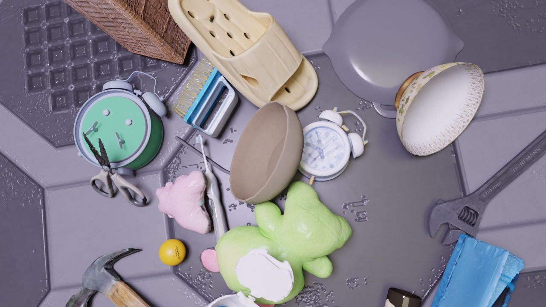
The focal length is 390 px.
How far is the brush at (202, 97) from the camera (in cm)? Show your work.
Edges: (219, 71), (189, 124)
Real span across the view ≈ 9.7 cm
Apparent span = √((219 - 189)² + (124 - 71)²) = 61 px
Depth = focal length · real span / apparent span = 390 · 9.7 / 61 = 62.0 cm
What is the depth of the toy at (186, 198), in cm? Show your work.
Edges: (195, 170), (195, 231)
Real span across the view ≈ 9.5 cm
Apparent span = 231 - 170 = 61 px
Depth = focal length · real span / apparent span = 390 · 9.5 / 61 = 60.7 cm
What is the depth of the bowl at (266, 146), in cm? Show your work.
Edges: (286, 106), (248, 203)
Real span across the view ≈ 15.1 cm
Apparent span = √((286 - 248)² + (203 - 106)²) = 104 px
Depth = focal length · real span / apparent span = 390 · 15.1 / 104 = 56.6 cm
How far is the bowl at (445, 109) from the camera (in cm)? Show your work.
Edges: (478, 66), (402, 143)
Real span across the view ≈ 15.5 cm
Apparent span = √((478 - 402)² + (143 - 66)²) = 108 px
Depth = focal length · real span / apparent span = 390 · 15.5 / 108 = 56.0 cm
